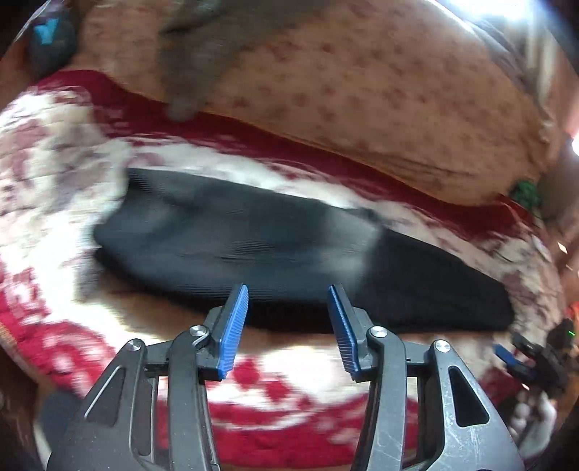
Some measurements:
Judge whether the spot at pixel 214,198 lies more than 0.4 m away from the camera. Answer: No
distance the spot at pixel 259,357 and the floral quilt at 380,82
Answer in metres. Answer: Roughly 0.539 m.
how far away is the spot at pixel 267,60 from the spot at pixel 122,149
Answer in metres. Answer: I get 0.325 m.
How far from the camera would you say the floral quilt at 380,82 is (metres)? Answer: Close to 0.373 m.
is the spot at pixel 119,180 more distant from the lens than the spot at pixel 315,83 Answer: No
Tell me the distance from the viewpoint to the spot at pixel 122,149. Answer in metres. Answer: That's 0.285 m.
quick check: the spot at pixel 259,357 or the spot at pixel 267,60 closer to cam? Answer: Looks like the spot at pixel 259,357.
